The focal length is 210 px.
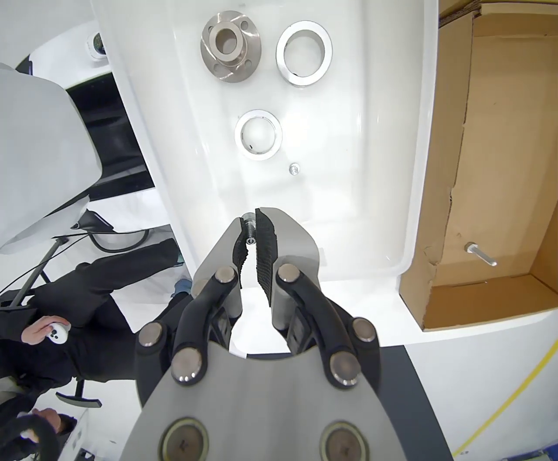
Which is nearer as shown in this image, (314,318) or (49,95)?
(314,318)

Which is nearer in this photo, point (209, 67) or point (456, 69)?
point (456, 69)

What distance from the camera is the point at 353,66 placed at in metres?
0.19

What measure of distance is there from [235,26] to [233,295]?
206 mm

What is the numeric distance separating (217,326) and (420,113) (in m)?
0.17

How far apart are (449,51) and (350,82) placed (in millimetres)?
80

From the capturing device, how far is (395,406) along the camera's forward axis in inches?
27.98

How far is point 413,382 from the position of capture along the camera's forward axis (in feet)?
2.54

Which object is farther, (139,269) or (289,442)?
(139,269)

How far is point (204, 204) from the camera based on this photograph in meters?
0.27

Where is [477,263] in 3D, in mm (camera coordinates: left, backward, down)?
(-295, -271, 55)

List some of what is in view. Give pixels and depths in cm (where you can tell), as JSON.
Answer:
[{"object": "small bolt", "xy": [250, 225], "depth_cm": 12.8}, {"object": "box", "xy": [501, 130]}]

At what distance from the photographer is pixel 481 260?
0.884ft

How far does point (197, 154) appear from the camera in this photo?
0.789 feet

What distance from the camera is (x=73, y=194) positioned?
26.1 cm

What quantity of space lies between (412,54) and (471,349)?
2.15 meters

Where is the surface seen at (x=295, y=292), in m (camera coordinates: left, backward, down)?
(-0.010, -0.080, 0.026)

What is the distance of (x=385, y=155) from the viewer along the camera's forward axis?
0.734ft
